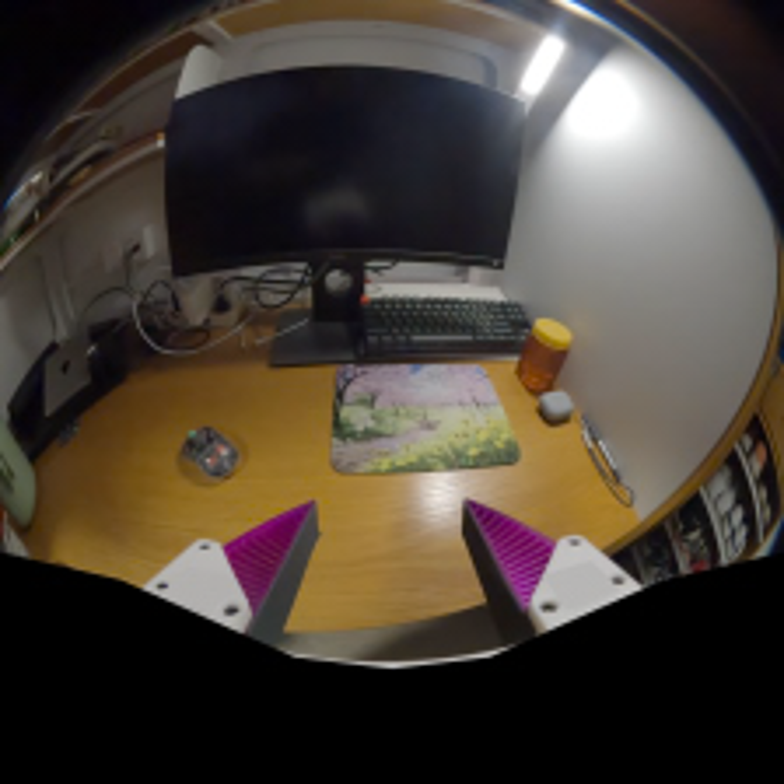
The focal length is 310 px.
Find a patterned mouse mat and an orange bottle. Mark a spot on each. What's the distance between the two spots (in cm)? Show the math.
Patterned mouse mat: at (425, 418), depth ≈ 45.0 cm
Orange bottle: at (544, 351), depth ≈ 47.4 cm
Difference across the image ≈ 23.5 cm
Depth difference = 47.4 - 45.0 = 2.4 cm
Total distance = √(difference across the image² + depth difference²) = √(23.5² + 2.4²) = 23.6 cm
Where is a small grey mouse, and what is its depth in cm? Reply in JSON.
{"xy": [554, 407], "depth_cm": 45.4}
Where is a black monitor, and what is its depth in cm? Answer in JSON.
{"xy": [341, 166], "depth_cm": 33.0}
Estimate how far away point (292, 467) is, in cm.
37.0
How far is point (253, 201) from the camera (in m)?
0.335
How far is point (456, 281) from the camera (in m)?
0.735
